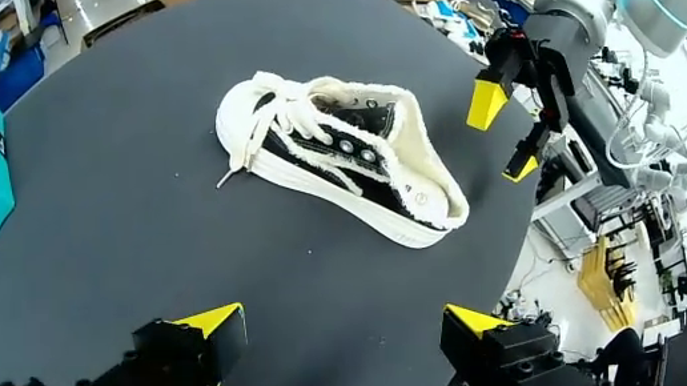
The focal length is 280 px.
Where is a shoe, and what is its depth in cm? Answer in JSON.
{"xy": [344, 143], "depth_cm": 20.2}
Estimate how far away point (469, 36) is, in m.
1.001
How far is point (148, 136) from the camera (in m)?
0.239
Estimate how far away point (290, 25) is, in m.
0.380
